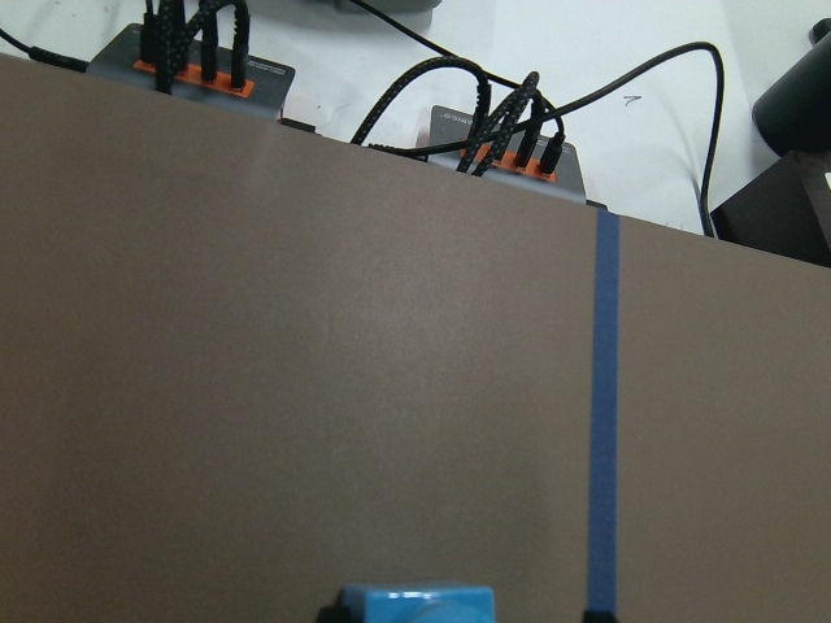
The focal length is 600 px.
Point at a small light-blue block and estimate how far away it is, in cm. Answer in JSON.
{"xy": [417, 605], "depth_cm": 14.7}
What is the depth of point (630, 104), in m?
0.429
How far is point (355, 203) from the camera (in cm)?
21.8
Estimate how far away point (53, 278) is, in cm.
18.1
